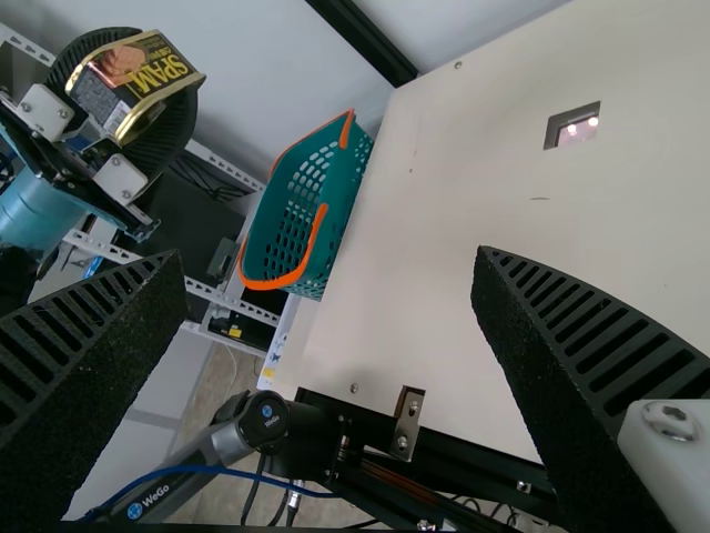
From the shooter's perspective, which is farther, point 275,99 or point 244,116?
point 244,116

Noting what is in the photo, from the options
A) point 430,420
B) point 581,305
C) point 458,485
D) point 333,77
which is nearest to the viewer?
point 581,305

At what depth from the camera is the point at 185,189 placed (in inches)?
52.45

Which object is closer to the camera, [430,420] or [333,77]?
[430,420]

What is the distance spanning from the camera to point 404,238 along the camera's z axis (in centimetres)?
66.5

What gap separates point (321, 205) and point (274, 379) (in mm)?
495

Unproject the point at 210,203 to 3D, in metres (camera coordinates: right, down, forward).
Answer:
(-0.458, -0.196, 1.368)

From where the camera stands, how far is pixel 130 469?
8.522 ft

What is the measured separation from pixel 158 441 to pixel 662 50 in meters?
3.026

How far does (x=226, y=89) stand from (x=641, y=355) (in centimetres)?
125.2

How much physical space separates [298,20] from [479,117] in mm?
450

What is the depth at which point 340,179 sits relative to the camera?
0.805 metres

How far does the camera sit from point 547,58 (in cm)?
59.3

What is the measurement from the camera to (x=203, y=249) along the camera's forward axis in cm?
132.8

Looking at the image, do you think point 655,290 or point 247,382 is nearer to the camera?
point 655,290

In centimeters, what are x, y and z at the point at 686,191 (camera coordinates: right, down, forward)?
(30.0, -6.8, 39.2)

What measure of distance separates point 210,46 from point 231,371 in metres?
1.971

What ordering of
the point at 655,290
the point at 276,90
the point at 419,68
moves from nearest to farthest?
the point at 655,290
the point at 419,68
the point at 276,90

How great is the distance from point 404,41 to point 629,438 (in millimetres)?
883

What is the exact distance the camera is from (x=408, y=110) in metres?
0.805

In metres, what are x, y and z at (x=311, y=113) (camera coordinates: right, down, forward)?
(-0.118, -0.401, 1.148)

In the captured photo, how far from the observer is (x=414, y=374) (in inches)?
21.29

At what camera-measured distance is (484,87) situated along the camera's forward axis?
670mm
